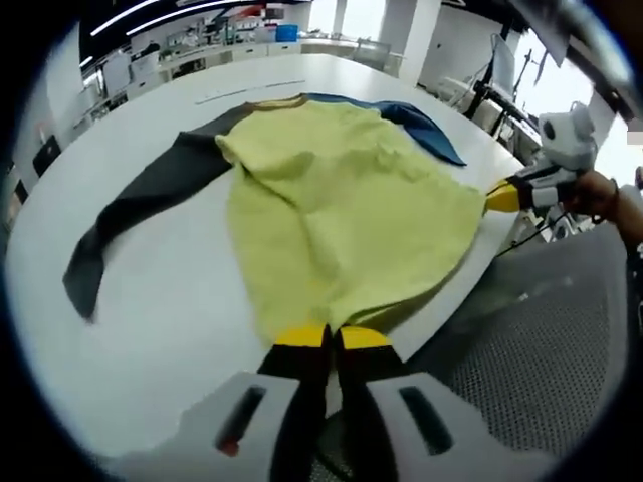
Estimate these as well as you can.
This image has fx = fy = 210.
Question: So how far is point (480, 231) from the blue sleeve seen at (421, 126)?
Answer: 9.8 in

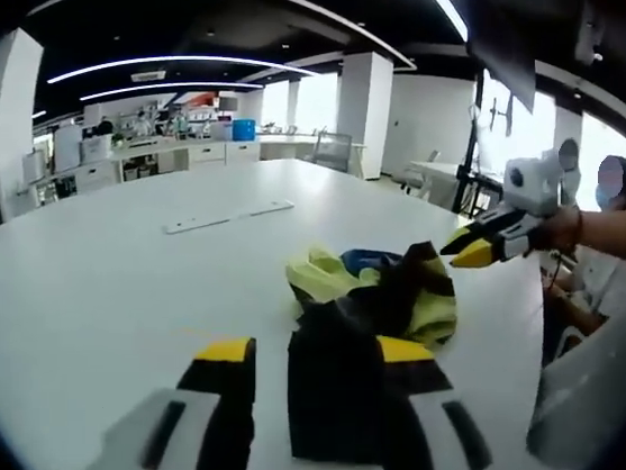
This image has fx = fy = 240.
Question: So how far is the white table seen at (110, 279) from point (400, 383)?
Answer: 14.6 in

